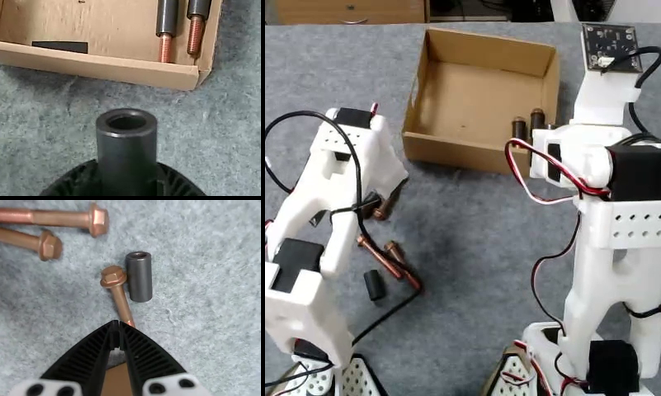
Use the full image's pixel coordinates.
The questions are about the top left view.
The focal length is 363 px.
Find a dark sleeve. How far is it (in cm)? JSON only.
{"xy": [128, 160], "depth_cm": 12.0}
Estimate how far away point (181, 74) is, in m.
0.253
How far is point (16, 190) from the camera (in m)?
0.321
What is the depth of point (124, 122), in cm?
13.1
